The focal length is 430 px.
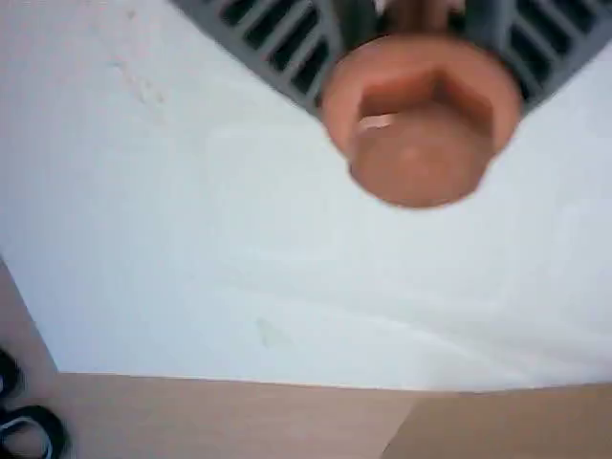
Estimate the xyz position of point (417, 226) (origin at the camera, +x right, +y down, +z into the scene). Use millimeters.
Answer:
(52, -2, 202)

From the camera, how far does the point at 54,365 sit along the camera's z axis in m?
0.237

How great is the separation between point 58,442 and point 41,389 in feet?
0.097

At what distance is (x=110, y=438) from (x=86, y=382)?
0.033m

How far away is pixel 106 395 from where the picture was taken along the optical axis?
0.238 meters

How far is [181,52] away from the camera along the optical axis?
0.650 ft

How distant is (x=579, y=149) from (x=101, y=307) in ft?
0.806

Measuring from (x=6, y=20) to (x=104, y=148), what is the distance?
73 mm

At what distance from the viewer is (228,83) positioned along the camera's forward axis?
20.0cm

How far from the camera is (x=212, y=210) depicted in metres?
0.225

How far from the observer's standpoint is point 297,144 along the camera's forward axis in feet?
0.667

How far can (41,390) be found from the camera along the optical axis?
0.750 ft

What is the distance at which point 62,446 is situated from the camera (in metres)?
0.218

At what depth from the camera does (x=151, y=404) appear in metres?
0.243

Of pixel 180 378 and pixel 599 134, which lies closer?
pixel 599 134

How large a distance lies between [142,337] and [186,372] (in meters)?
0.033

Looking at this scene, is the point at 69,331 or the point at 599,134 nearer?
the point at 599,134

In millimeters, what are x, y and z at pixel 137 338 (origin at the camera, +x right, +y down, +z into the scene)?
(-95, 62, 245)

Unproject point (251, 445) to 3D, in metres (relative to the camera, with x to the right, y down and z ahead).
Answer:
(-0.031, 0.123, 0.247)
